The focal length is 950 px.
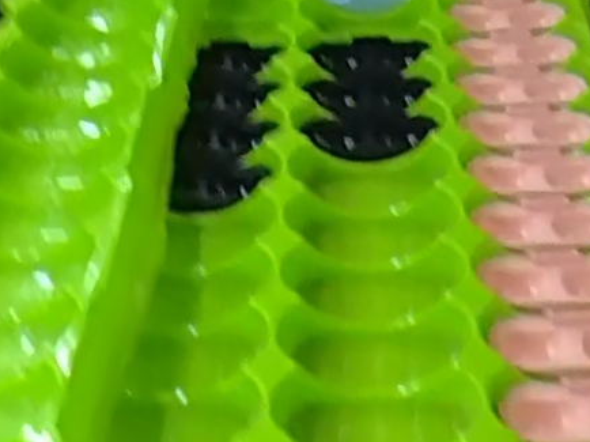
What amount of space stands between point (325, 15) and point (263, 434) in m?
0.262

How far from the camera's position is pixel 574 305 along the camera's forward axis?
14.32 inches

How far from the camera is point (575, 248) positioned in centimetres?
38.3

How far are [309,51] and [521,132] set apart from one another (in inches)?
4.85

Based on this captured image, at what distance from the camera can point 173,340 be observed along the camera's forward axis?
0.381 metres

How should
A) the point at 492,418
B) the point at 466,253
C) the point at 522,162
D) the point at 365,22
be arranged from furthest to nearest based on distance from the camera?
the point at 365,22
the point at 522,162
the point at 466,253
the point at 492,418

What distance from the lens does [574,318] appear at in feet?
1.176

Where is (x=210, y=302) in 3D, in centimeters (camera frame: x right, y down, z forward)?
(-3.4, 3.3, 38.6)

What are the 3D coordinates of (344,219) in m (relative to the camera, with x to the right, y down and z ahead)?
(0.022, -0.001, 0.418)

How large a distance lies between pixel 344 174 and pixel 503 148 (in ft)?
0.244

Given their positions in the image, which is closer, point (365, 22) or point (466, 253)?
point (466, 253)

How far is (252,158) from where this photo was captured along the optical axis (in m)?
0.436

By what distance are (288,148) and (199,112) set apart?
0.055 m

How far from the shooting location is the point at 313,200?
415 mm

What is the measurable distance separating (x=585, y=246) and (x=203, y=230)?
16.2 cm

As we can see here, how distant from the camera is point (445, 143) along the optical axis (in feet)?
1.377

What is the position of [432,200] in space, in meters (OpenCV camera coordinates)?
(0.059, -0.009, 0.404)

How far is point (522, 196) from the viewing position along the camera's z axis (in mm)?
406

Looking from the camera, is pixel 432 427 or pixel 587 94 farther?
pixel 587 94

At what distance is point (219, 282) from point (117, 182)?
0.057 metres

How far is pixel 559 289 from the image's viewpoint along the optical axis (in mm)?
378

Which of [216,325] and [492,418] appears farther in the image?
[216,325]

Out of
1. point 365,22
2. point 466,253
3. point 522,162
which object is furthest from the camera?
point 365,22
